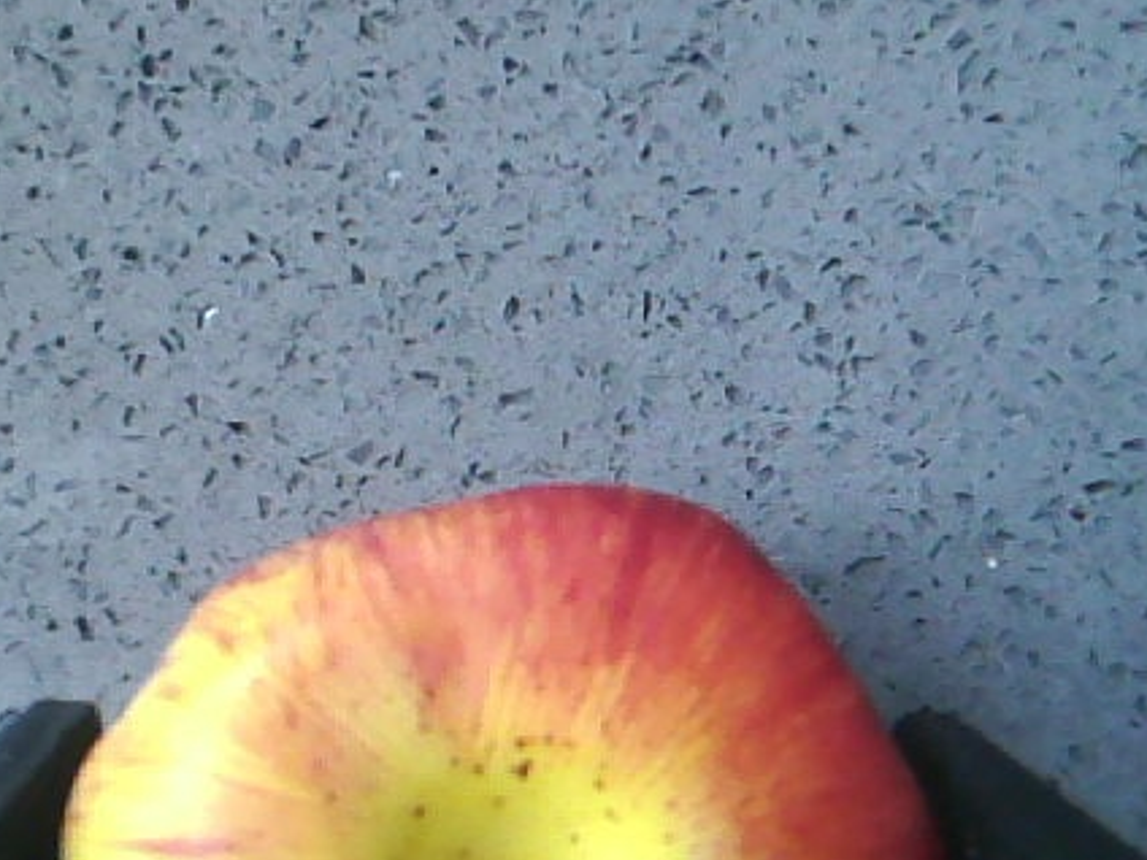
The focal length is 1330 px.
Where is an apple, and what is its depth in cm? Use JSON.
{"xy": [501, 831], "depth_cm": 9.2}
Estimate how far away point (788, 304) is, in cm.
16.2
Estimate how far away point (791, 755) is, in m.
0.095
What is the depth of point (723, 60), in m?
0.168
